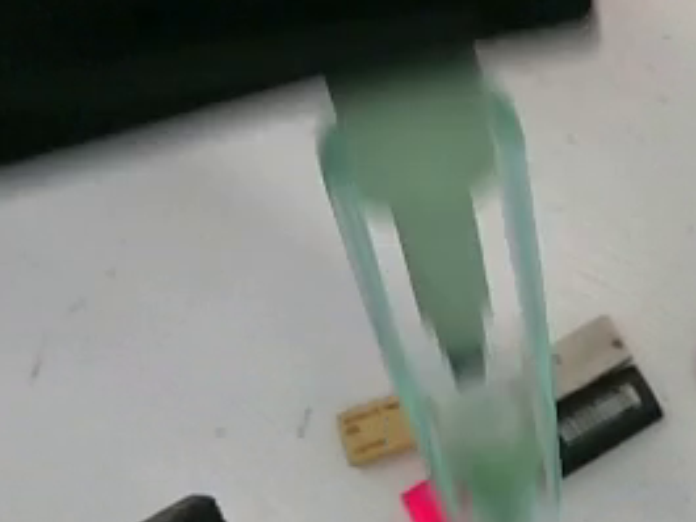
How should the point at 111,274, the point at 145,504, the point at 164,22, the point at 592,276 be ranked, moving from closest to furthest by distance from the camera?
the point at 164,22 < the point at 592,276 < the point at 145,504 < the point at 111,274

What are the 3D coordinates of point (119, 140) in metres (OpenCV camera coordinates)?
(-0.024, -0.013, 0.120)

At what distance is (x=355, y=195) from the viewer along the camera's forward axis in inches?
5.48

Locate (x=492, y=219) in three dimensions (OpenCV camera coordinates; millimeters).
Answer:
(21, -6, 148)

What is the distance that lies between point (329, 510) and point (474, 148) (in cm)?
30.8

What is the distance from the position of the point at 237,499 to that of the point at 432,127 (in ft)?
1.076

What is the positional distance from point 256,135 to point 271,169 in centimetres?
1.9

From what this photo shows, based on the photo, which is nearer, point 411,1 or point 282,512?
point 411,1

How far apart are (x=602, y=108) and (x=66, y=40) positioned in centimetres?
33.9

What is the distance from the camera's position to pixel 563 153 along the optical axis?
0.427 metres

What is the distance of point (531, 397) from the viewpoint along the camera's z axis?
16.2 cm

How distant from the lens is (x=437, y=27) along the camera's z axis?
0.394 feet

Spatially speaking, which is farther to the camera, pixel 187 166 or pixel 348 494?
pixel 187 166

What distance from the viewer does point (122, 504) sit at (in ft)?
1.494

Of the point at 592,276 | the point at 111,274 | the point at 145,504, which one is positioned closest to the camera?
the point at 592,276

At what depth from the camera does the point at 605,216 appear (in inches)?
16.26

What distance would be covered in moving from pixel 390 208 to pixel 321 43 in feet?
0.091

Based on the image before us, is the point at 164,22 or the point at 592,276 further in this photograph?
the point at 592,276

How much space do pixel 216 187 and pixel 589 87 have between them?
171 mm

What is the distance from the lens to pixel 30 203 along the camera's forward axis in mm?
517

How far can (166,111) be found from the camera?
0.391 feet

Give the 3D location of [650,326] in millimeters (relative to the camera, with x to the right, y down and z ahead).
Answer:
(118, 25, 394)

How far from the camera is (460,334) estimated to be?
0.150 meters
